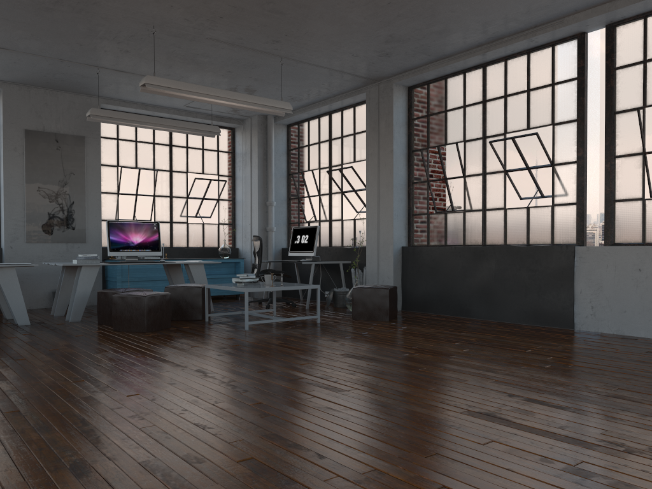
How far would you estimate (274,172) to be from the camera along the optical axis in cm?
1010

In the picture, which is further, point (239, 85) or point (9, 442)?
point (239, 85)

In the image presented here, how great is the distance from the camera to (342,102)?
8821 millimetres

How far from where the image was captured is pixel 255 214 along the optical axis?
33.2 feet

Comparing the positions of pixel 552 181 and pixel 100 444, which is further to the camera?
pixel 552 181

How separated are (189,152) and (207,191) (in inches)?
30.1

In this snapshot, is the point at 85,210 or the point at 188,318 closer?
the point at 188,318

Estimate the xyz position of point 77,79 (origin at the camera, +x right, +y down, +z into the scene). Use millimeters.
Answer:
(-3493, -2540, 7950)

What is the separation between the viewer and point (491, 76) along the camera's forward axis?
6952mm

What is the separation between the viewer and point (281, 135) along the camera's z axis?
1034 centimetres

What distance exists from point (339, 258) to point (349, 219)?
0.65 metres

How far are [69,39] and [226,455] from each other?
5.83 m

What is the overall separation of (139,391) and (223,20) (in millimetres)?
4147

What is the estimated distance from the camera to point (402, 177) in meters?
7.97

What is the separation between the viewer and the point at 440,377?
3765 millimetres

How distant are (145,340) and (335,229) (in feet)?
15.1

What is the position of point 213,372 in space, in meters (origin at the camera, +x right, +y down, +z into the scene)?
(-0.79, 0.78, 3.96)

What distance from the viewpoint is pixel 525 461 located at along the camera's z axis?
2.27 m

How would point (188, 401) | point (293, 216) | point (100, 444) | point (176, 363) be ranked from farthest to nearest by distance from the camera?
point (293, 216), point (176, 363), point (188, 401), point (100, 444)

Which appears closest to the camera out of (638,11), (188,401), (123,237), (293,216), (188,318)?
(188,401)

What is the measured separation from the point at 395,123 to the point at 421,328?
10.4 feet

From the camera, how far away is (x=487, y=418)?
286 cm

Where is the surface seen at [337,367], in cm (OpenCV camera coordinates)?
(9, 78, 409)
